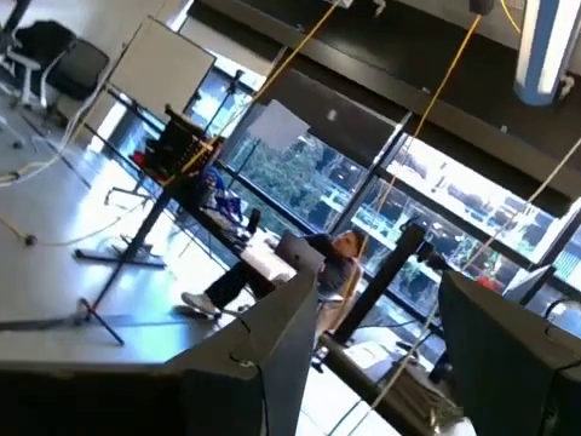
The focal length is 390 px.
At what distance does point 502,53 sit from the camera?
291.1 centimetres

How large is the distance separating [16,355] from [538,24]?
2.509 metres

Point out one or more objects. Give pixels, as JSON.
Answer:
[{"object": "windows", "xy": [487, 207]}]

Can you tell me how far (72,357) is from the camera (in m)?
1.848

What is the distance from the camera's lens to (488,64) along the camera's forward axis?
2.949 metres

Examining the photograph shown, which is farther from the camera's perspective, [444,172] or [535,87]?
[444,172]

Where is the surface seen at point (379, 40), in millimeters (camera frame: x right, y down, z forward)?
(770, -1526, 3315)

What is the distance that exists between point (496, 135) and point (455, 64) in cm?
67.5

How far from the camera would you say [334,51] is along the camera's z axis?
3.476 metres

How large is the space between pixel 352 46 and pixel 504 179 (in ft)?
5.639

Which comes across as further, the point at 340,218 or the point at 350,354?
the point at 340,218

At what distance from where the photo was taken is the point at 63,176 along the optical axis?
3.480 metres

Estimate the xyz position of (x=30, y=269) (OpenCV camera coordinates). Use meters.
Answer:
(-1.366, 0.274, 2.216)

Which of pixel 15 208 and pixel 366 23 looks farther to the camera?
pixel 366 23

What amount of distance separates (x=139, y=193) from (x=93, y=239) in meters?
1.156

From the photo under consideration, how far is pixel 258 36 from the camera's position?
380.8cm

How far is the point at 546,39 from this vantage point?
1519 millimetres

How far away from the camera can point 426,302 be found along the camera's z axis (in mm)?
3153
